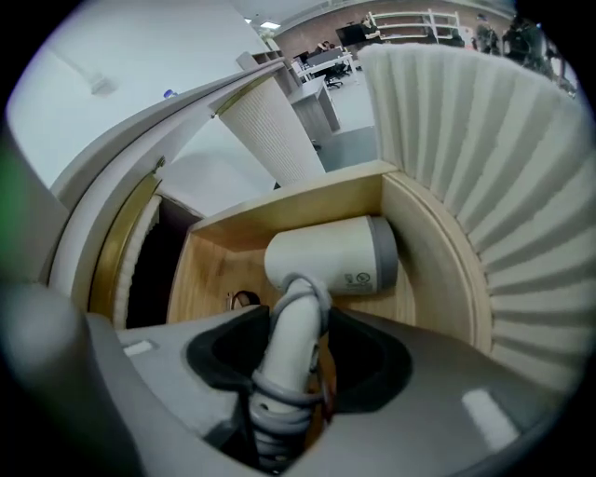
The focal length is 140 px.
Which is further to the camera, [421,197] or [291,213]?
[291,213]

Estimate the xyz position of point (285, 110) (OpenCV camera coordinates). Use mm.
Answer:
(-60, -529, 464)

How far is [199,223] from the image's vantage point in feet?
0.600

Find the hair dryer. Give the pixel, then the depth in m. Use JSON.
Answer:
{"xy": [331, 256], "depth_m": 0.096}

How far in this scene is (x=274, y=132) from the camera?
49.9 cm

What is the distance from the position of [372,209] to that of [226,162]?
100.8 cm

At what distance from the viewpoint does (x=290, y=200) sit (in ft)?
0.373

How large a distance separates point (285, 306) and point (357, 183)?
99 mm

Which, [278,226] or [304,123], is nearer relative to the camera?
[278,226]

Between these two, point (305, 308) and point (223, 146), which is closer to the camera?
point (305, 308)

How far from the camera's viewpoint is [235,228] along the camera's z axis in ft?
0.552

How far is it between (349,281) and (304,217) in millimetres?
70

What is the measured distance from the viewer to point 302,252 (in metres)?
0.104

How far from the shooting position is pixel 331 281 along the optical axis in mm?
97

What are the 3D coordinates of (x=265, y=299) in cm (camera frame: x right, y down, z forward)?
(-5.1, 9.4, 20.0)

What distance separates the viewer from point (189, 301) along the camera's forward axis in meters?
0.176

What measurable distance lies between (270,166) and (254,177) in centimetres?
45.5

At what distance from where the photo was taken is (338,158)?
1035 millimetres
